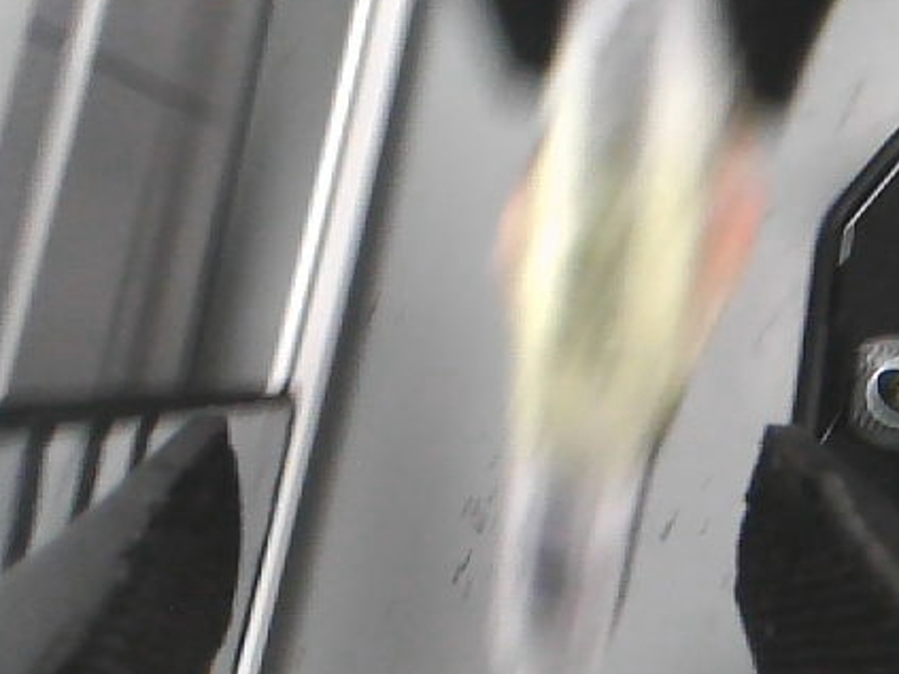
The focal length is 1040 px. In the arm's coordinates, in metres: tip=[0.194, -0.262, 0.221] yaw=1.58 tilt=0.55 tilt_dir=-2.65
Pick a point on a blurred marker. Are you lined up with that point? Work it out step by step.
Blurred marker: pixel (608, 262)
Going straight down, the gripper lands at: (490, 495)
Gap right in the image ≈ 0.016 m
Gap up in the image ≈ 0.024 m
Image right, in the arm's axes = (cos(yaw), sin(yaw)) = (cos(1.58), sin(1.58)) = (-0.009, 1.000)
Image up, in the arm's axes = (-sin(yaw), cos(yaw)) = (-1.000, -0.009)
Move = gap right · image right + gap up · image up = 0.016 · (-0.009, 1.000) + 0.024 · (-1.000, -0.009) = (-0.024, 0.016) m
Target = tip + move = (0.194, -0.262) + (-0.024, 0.016) = (0.170, -0.246) m
Distance to move = √((-0.024)² + 0.016²) = 0.029 m
Lined up (within 0.02 m)? 0.029 ≥ 0.02, so no
